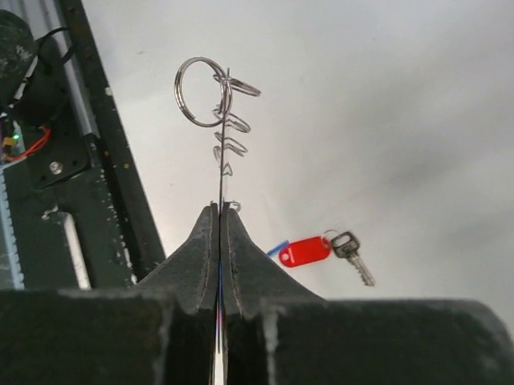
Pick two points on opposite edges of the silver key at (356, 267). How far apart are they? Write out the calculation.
Physical size ≈ 4.9 cm
Edges: (340, 235), (365, 285)
Apparent size = √((365 - 340)² + (285 - 235)²) = 56 px
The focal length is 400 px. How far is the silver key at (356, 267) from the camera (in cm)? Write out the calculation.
Depth = focal length · physical size / apparent size = 400 · 4.9 / 56 = 35.0 cm
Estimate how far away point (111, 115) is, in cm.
47.2
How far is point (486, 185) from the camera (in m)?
0.359
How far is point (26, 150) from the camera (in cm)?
45.7
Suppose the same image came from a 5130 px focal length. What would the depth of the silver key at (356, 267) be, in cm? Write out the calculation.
Depth = focal length · physical size / apparent size = 5130 · 4.9 / 56 = 448.9 cm
